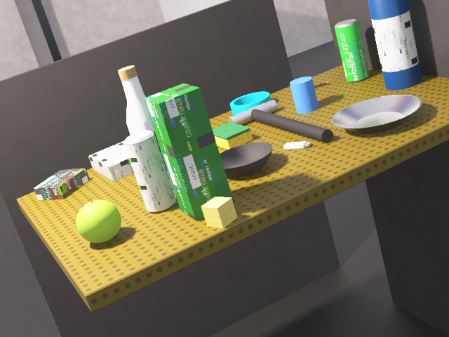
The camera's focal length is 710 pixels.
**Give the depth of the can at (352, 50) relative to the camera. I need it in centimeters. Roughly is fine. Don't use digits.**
One hundred fifty-eight centimetres

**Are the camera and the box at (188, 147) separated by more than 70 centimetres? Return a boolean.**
True

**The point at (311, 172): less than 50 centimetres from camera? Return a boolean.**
False

